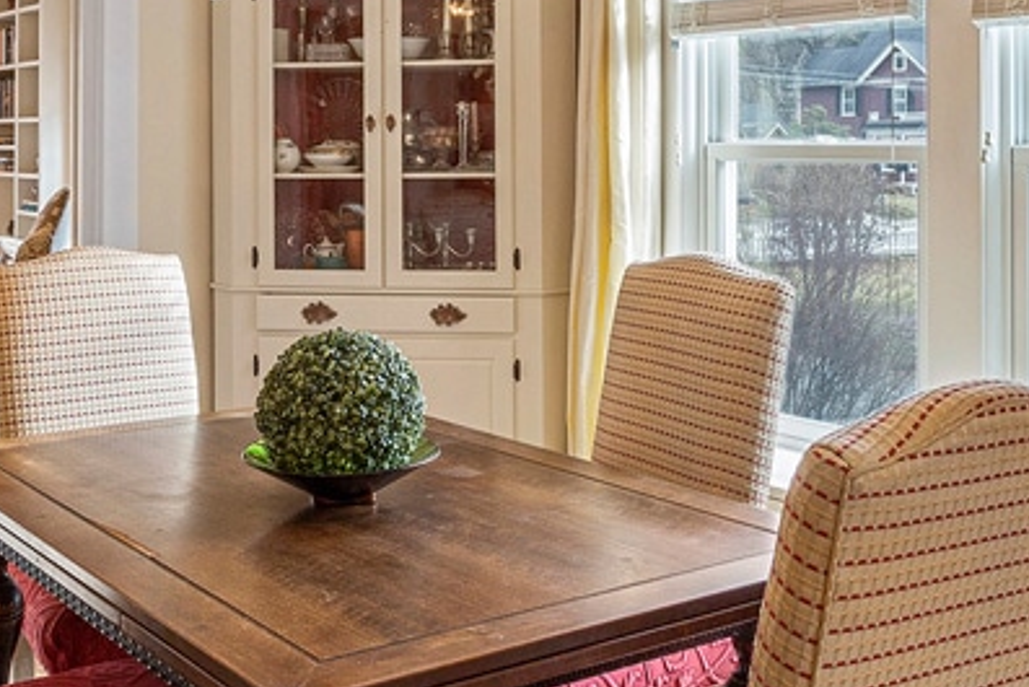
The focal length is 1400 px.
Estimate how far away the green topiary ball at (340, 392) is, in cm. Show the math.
Endpoints: (254, 403), (426, 402)
Physical span ≈ 25.3 cm
Span in the image = √((426 - 254)² + (403 - 402)²) = 172 px
Depth = focal length × physical span / span in the image = 1400 × 25.3 / 172 = 205.9 cm
